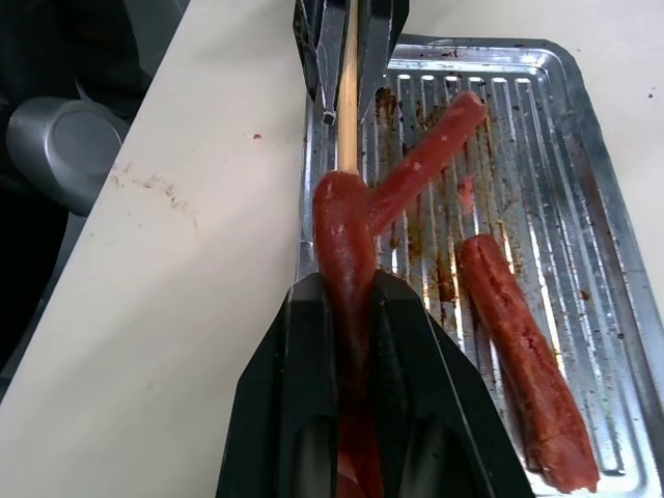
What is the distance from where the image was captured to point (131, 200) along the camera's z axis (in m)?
0.19

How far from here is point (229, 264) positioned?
17.6 cm

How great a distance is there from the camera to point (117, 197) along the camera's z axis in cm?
19.2

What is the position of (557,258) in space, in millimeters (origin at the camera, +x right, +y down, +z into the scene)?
(101, 5, 175)

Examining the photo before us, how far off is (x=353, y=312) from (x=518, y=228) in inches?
5.07

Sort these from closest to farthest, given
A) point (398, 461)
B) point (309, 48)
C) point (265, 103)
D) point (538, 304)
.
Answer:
point (398, 461) → point (309, 48) → point (538, 304) → point (265, 103)

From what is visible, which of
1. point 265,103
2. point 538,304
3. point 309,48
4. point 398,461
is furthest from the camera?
point 265,103

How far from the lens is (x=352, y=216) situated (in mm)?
86

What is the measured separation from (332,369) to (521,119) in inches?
7.51

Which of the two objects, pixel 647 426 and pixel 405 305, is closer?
pixel 405 305

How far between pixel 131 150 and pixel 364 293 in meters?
0.17

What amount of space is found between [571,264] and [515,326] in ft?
0.17

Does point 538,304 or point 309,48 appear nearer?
point 309,48

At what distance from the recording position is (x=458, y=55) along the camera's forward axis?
21.6 cm

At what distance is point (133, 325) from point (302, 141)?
0.11m

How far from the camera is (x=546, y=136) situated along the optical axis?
0.654ft

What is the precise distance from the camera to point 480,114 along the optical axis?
0.19 meters

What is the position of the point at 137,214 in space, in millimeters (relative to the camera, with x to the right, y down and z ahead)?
(-85, -15, 187)

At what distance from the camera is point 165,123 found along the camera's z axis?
0.688ft

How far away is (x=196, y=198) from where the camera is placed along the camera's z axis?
191 mm

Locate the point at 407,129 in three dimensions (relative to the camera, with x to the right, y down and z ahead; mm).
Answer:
(41, -58, 201)
